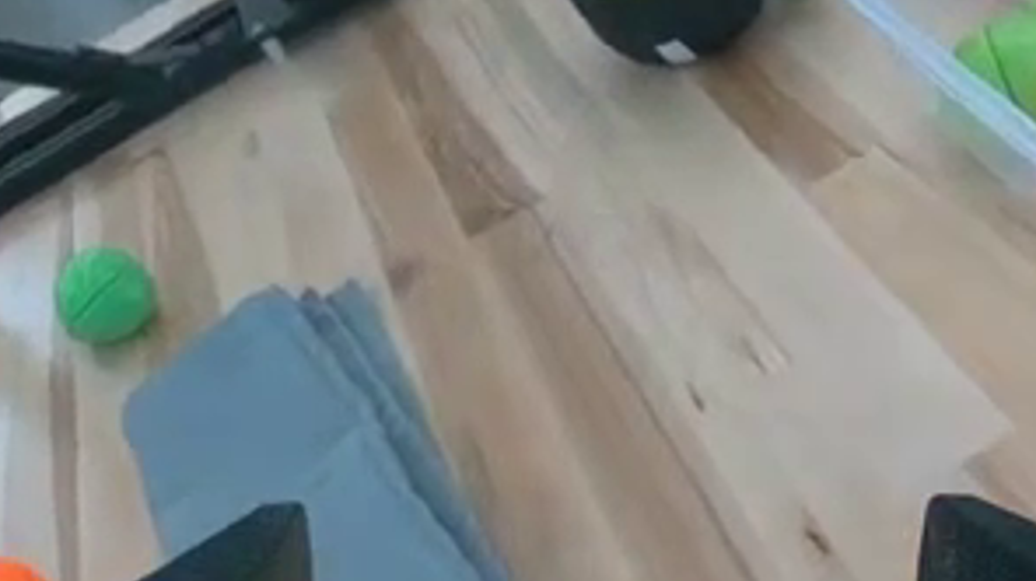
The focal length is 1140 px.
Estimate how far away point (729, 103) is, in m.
0.525
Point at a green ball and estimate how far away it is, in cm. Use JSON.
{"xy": [106, 288], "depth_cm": 58.6}
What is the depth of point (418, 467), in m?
0.441
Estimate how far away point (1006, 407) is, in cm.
36.9
